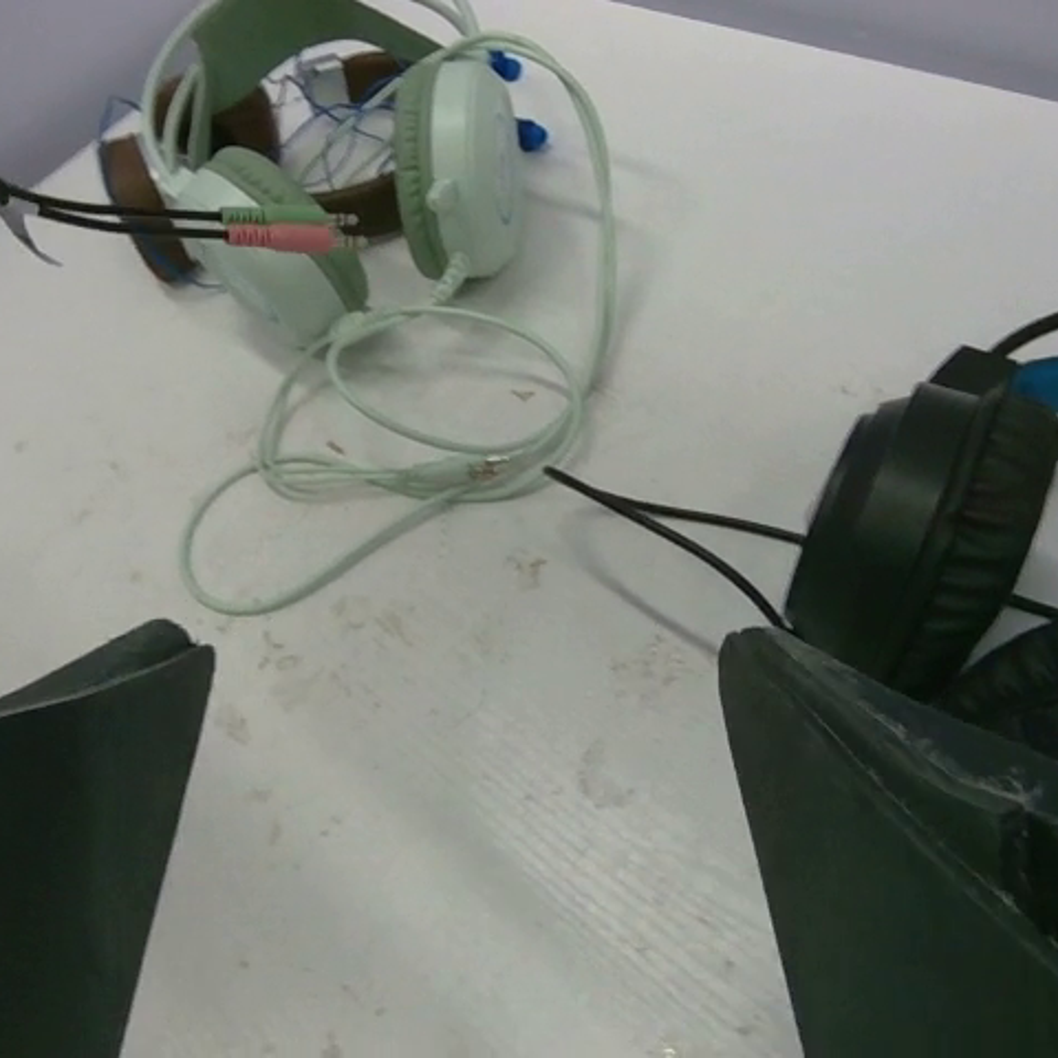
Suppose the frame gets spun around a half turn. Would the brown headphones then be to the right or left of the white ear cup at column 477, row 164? Right.
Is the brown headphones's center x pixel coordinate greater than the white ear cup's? No.
